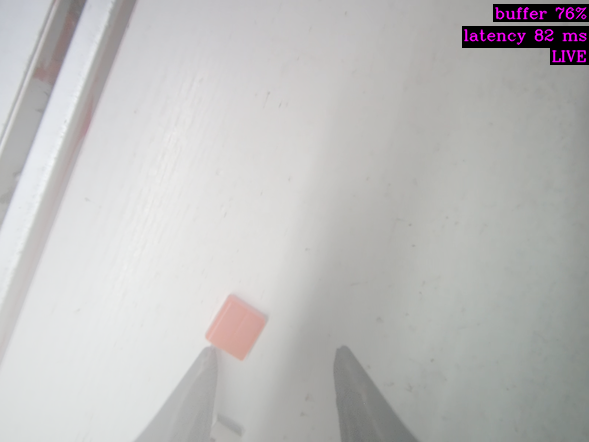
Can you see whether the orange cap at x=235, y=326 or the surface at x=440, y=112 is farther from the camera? The farther one is the surface at x=440, y=112.
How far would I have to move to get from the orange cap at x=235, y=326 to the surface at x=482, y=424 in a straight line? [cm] Around 12.6 cm.
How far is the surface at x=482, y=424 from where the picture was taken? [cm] 12.4 cm, roughly.
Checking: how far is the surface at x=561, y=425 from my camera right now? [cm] It's roughly 13.4 cm from the lens.
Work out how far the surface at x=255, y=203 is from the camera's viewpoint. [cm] Somewhere near 9.9 cm.
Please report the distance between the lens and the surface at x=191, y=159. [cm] It's roughly 9.4 cm from the lens.
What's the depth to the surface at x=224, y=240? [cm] 9.7 cm, roughly.
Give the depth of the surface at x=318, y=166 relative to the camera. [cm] About 10.5 cm.
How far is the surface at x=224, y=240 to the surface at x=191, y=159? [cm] Estimated: 3.2 cm.
